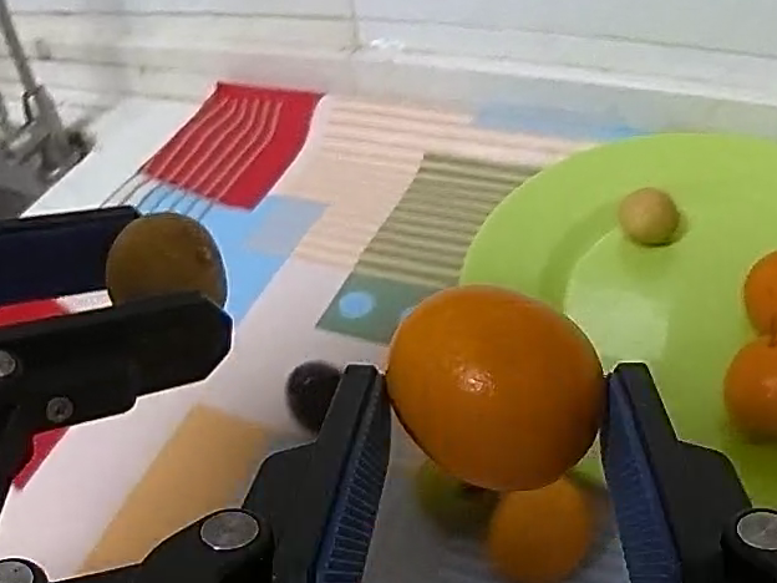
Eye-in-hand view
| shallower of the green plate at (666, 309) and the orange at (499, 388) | the orange |
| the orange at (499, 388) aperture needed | 1.3 inches |
